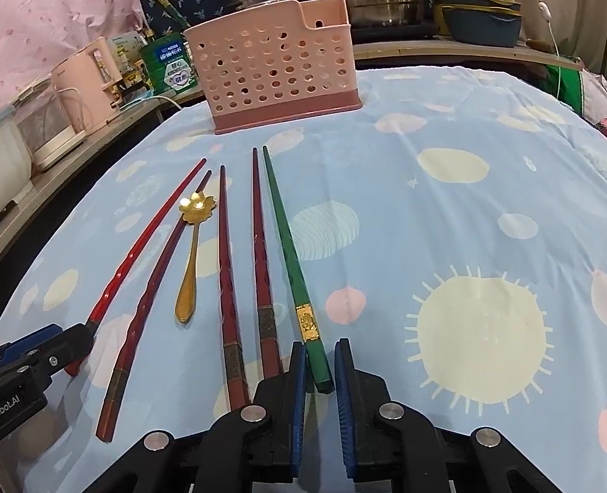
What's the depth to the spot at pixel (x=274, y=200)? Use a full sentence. From the viewpoint of this photo, the spot at pixel (x=274, y=200) is 21.5 centimeters away.
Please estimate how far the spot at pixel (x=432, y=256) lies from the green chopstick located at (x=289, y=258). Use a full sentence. Between the spot at pixel (x=432, y=256) and the green chopstick located at (x=289, y=258), the distance is 7.4 centimeters.
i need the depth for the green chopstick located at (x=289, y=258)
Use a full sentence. The depth of the green chopstick located at (x=289, y=258) is 16.8 centimeters.
